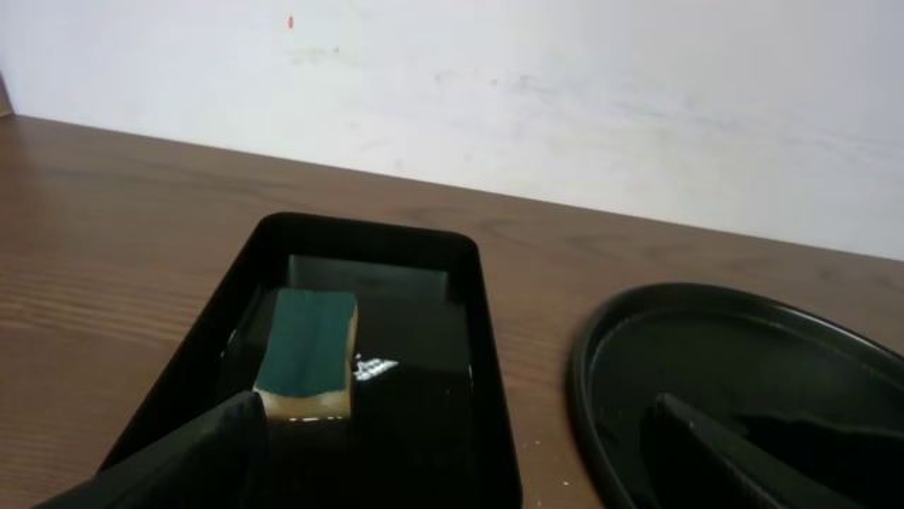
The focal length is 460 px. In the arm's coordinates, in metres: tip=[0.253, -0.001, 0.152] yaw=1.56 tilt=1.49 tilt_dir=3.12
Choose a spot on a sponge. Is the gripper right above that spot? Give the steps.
Sponge: pixel (302, 383)
Going straight down, the gripper lands: below the image
Gap right in the image ≈ -0.067 m
Gap up in the image ≈ 0.131 m
Image right, in the arm's axes = (cos(yaw), sin(yaw)) = (cos(1.56), sin(1.56)) = (0.011, 1.000)
Image up, in the arm's axes = (-sin(yaw), cos(yaw)) = (-1.000, 0.011)
Move = gap right × image right + gap up × image up = -0.067 × (0.011, 1.000) + 0.131 × (-1.000, 0.011) = (-0.132, -0.066) m
Target = tip + move = (0.253, -0.001) + (-0.132, -0.066) = (0.121, -0.067) m
Length of the move = √((-0.132)² + (-0.066)²) = 0.148 m
Lined up (within 0.02 m)? 0.148 ≥ 0.02, so no
